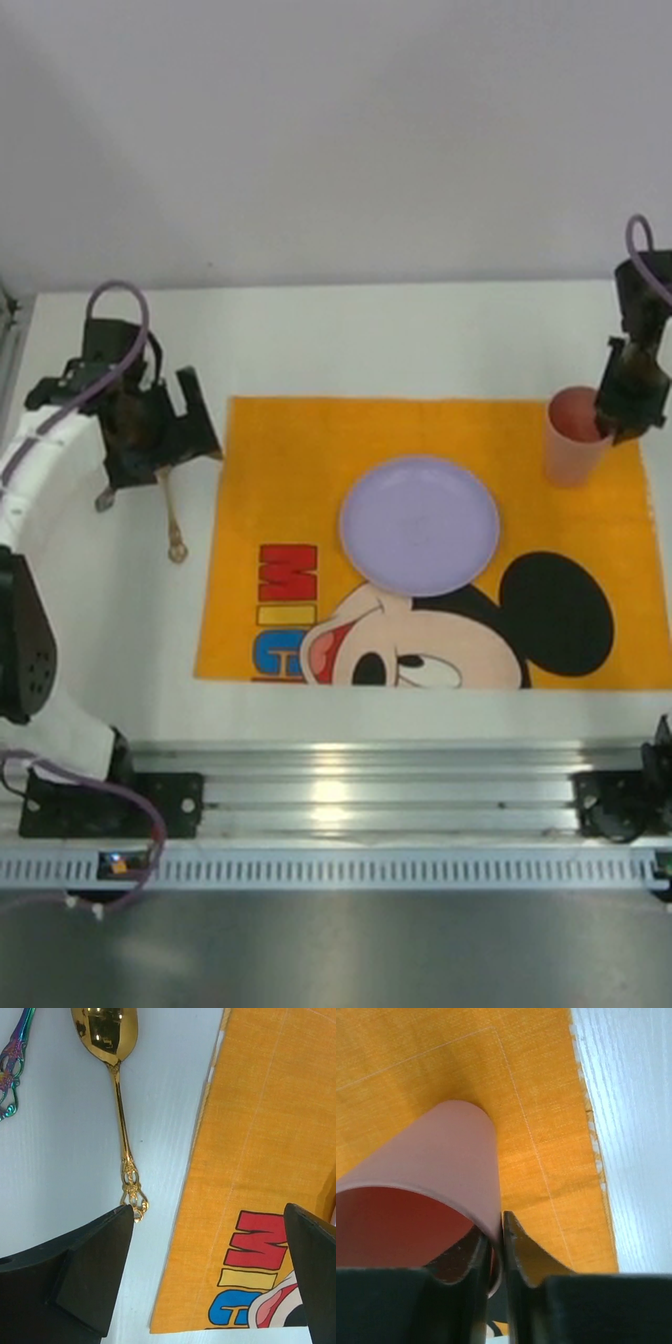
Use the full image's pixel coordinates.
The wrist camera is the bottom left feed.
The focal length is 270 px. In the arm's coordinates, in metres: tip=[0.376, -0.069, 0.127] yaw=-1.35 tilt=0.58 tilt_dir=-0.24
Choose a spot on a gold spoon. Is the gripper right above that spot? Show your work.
Gold spoon: at (120, 1114)
Where the gripper would land: (175, 1157)
Gap right in the picture ≈ -0.043 m
Gap up in the picture ≈ 0.041 m
Picture right, in the arm's axes = (cos(yaw), sin(yaw)) = (cos(-1.35), sin(-1.35)) = (0.219, -0.976)
Picture up, in the arm's axes = (-sin(yaw), cos(yaw)) = (0.976, 0.219)
Move = gap right × picture right + gap up × picture up = -0.043 × (0.219, -0.976) + 0.041 × (0.976, 0.219) = (0.031, 0.051) m
Goal = tip + move = (0.376, -0.069) + (0.031, 0.051) = (0.407, -0.018) m
Distance to move = √(0.031² + 0.051²) = 0.060 m
Lined up (within 0.02 m)? 0.060 ≥ 0.02, so no
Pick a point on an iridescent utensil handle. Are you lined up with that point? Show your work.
Iridescent utensil handle: at (6, 1074)
Where the gripper would land: (175, 1157)
Gap right in the picture ≈ -0.118 m
Gap up in the picture ≈ 0.073 m
Picture right, in the arm's axes = (cos(yaw), sin(yaw)) = (cos(-1.35), sin(-1.35)) = (0.219, -0.976)
Picture up, in the arm's axes = (-sin(yaw), cos(yaw)) = (0.976, 0.219)
Move = gap right × picture right + gap up × picture up = -0.118 × (0.219, -0.976) + 0.073 × (0.976, 0.219) = (0.045, 0.131) m
Goal = tip + move = (0.376, -0.069) + (0.045, 0.131) = (0.421, 0.062) m
Distance to move = √(0.045² + 0.131²) = 0.139 m
Lined up (within 0.02 m)? 0.139 ≥ 0.02, so no
